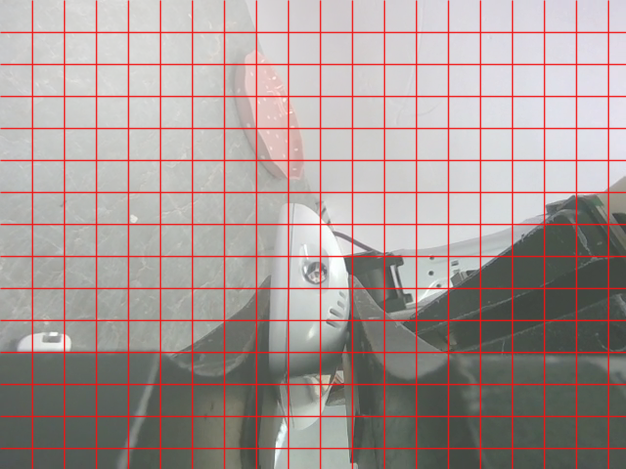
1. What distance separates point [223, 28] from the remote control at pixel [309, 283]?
54.5 cm
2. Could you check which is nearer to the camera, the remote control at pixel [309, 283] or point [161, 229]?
the remote control at pixel [309, 283]
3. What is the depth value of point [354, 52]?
66.8 cm
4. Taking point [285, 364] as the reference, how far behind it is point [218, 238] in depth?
30.3 cm
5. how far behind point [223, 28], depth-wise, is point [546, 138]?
15.0 cm
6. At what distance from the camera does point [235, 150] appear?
47.2 cm
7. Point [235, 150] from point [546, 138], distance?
55.0 cm
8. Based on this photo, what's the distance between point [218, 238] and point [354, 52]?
46.0 cm
